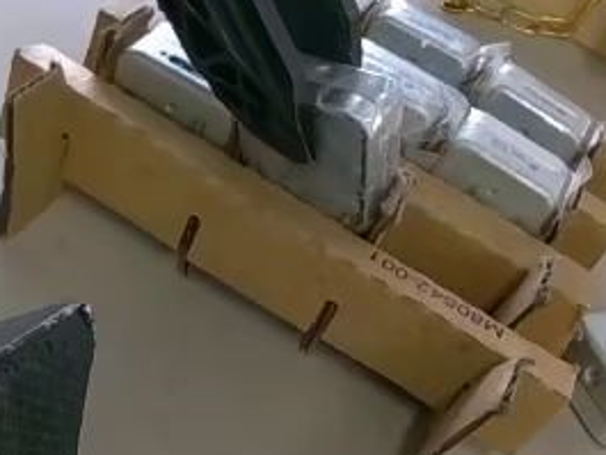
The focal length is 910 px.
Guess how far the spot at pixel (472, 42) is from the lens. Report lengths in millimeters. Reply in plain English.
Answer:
In camera coordinates, the spot at pixel (472, 42) has a depth of 326mm.
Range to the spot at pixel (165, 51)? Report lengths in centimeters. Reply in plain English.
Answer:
In this image, the depth of the spot at pixel (165, 51) is roughly 25.6cm.
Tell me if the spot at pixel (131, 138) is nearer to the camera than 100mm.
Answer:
no
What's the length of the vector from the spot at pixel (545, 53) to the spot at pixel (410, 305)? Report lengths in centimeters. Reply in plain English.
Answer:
Going straight from the spot at pixel (545, 53) to the spot at pixel (410, 305) covers 24.3cm.
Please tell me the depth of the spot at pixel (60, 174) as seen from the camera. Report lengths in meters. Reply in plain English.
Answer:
The depth of the spot at pixel (60, 174) is 0.264m.
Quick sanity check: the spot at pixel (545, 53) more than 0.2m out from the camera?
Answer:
yes
